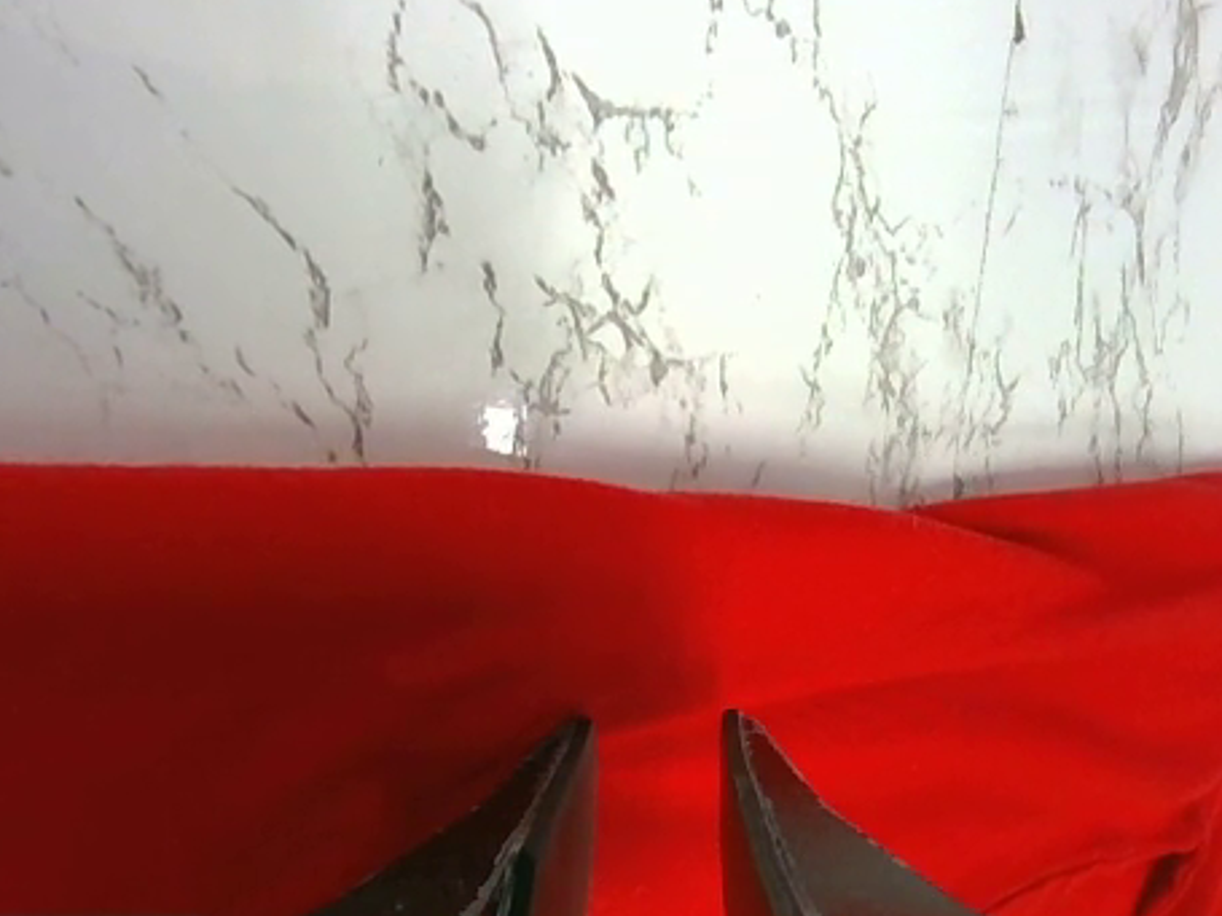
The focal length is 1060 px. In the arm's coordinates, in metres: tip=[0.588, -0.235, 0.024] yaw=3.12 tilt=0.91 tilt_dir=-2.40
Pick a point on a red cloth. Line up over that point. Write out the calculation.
Red cloth: pixel (89, 689)
Where the gripper would land: (623, 733)
Error right in the image ≈ -0.068 m
Error up in the image ≈ 0.026 m
Image right, in the arm's axes = (cos(yaw), sin(yaw)) = (cos(3.12), sin(3.12)) = (-1.000, 0.022)
Image up, in the arm's axes = (-sin(yaw), cos(yaw)) = (-0.022, -1.000)
Move = error right × image right + error up × image up = -0.068 × (-1.000, 0.022) + 0.026 × (-0.022, -1.000) = (0.067, -0.027) m
Target = tip + move = (0.588, -0.235) + (0.067, -0.027) = (0.655, -0.262) m
Length of the move = √(0.067² + (-0.027)²) = 0.072 m
Lined up before the move (within 0.02 m)? 0.072 ≥ 0.02, so no
